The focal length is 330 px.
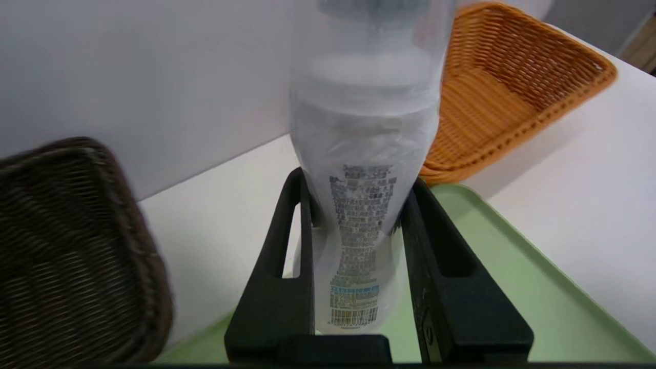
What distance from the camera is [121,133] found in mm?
295

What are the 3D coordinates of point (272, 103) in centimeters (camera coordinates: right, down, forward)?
(-6.1, -9.3, 36.8)

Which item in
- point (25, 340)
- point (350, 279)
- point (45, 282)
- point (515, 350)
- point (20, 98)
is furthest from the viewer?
point (45, 282)

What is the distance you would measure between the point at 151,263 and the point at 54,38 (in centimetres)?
16.8

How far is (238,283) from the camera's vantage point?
1.009 feet

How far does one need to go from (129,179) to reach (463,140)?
0.38 metres

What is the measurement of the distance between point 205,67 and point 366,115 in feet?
0.79

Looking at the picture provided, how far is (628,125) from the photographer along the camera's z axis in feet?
1.41

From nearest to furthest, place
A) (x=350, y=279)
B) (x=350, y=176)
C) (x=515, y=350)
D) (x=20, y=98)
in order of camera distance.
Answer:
1. (x=515, y=350)
2. (x=350, y=176)
3. (x=350, y=279)
4. (x=20, y=98)

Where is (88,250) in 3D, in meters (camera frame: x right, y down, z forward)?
(-0.231, 0.062, 0.316)

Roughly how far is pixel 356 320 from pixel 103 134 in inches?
10.67

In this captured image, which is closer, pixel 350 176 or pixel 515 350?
pixel 515 350

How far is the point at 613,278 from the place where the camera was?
311 mm

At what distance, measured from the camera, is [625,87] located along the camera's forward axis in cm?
47.4

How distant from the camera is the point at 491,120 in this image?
42.0 centimetres

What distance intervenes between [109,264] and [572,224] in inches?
18.36

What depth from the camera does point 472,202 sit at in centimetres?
35.3

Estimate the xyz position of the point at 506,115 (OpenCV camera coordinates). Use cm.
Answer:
(23.1, -9.2, 42.5)

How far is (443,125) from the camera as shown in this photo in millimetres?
416

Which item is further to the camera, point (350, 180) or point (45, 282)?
point (45, 282)

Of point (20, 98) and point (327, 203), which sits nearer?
point (327, 203)

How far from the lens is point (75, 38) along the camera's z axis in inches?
9.04

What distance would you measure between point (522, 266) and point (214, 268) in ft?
0.97
